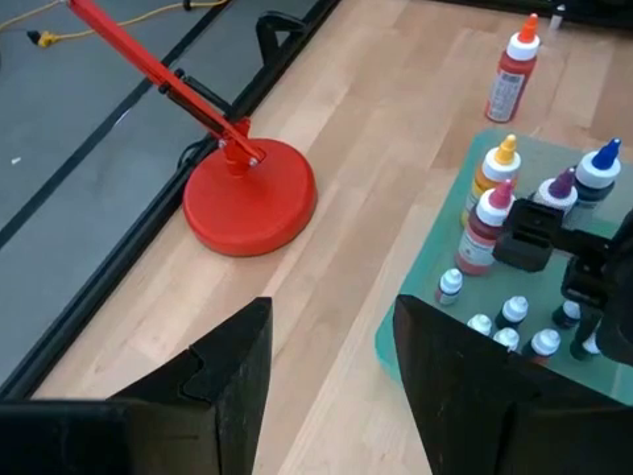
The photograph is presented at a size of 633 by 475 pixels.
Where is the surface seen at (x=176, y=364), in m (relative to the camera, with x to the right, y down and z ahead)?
(-0.022, 0.020, 0.066)

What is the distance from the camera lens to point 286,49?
60.9 cm

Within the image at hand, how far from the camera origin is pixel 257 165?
18.78 inches

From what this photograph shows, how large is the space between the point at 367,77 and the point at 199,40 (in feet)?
6.446

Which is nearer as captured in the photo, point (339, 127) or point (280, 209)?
point (280, 209)

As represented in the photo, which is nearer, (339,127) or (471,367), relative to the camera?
(471,367)

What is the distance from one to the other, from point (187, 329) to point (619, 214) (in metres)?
0.433

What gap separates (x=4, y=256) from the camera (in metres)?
1.573

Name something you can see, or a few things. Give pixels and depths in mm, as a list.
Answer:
- orange cap [528,31]: 428 mm

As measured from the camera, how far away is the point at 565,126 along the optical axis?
1.630ft

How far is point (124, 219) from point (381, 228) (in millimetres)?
1408

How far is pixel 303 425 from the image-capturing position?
355mm

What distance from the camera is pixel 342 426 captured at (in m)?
0.352

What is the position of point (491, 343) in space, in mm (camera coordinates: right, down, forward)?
(32, 19, 79)

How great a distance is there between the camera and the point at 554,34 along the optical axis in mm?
582

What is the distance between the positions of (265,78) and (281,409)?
1.389 ft

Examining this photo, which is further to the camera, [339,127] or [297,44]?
[297,44]

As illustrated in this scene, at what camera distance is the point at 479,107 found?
0.527m
